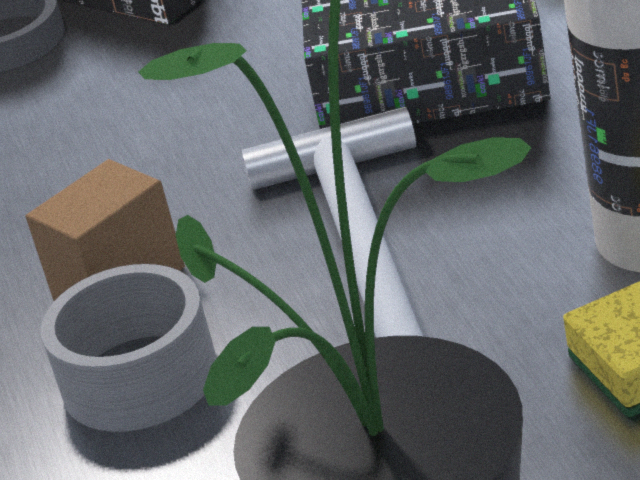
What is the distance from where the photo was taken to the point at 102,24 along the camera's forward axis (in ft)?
4.924

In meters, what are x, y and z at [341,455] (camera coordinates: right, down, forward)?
(0.010, 0.095, 0.872)

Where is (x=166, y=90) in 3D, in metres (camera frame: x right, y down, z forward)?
(-0.109, -0.106, 1.401)

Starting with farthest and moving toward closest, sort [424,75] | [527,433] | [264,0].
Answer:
[264,0]
[424,75]
[527,433]

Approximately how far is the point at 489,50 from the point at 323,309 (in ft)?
0.744

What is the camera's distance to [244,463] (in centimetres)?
88.0

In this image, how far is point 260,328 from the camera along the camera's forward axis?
0.786m

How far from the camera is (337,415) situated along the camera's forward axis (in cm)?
89.5

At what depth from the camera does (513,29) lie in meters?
1.265

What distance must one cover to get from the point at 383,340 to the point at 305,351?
0.201 metres

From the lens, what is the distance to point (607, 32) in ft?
3.417

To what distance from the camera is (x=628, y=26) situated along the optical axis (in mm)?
1035

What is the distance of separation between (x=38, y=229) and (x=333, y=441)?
1.168ft

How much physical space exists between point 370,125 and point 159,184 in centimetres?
15.9

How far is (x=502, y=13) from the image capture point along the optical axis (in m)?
1.272

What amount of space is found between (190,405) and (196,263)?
0.222 m

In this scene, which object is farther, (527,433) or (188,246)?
(527,433)

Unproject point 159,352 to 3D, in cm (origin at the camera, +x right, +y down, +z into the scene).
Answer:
(-8.8, 6.2, 107.8)

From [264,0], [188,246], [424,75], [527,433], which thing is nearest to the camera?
[188,246]

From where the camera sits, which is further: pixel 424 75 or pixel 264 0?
pixel 264 0

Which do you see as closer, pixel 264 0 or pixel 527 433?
pixel 527 433

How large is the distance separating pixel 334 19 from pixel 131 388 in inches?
14.73

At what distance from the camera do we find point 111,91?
1415 millimetres
